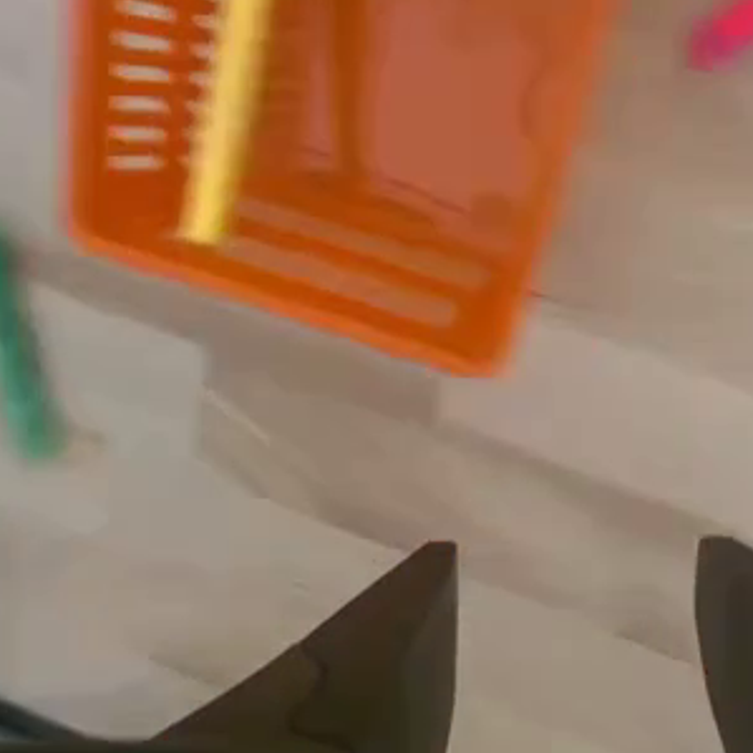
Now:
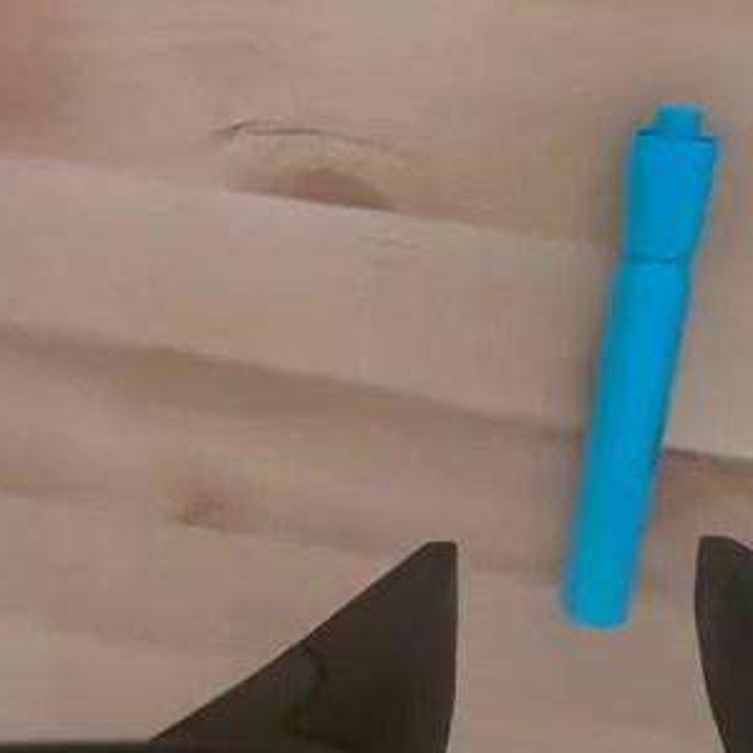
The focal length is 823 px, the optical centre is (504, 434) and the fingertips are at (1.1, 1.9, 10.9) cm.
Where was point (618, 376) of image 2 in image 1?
out of view
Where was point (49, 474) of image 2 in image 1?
[523, 572]
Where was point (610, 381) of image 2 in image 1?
out of view
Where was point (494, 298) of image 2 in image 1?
out of view
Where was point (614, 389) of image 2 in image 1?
out of view
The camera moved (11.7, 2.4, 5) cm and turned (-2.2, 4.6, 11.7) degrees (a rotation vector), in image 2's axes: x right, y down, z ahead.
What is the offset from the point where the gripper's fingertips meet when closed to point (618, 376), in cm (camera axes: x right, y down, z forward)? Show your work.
Match in image 1: out of view, so can't triangulate
Estimated depth ≈ 18.0 cm
Right of the camera = (x - centre x) * depth / focal length = (618 - 504) * 18.0 / 823 = 2.5 cm
Down from the camera = (y - centre y) * depth / focal length = (376 - 434) * 18.0 / 823 = -1.3 cm
From the fingertips = (right, down, depth) - fingertips = (2.5, -1.3, 18.0) - (1.1, 1.9, 10.9) = (1.4, -3.2, 7.1) cm
Between the fingers? no
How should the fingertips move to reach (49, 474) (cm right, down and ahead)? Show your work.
Match in image 1: (523, 572)
Lens distortion: small
With the camera's turn undone = (523, 572) rotated by (2.2, -4.6, -11.7) degrees = (482, 540)
Parallax in x = 482 - 49 = 433 px
Pixels from centre = 482 - 504 = -22 px
Depth = (focal length * move right - pixels from centre * move ahead) / parallax = (823 * 11.7 - (-22) * 5) / 433 = (9629.1 - (-110)) / 433 = 9739.1 / 433 = 22.5 cm
Right of the camera ≈ -12.6 cm
Down from the camera ≈ 1.1 cm
From the fingertips = (right, down, depth) - fingertips = (-12.6, 1.1, 22.5) - (1.1, 1.9, 10.9) = (-13.7, -0.8, 11.6) cm
Between the fingers? no
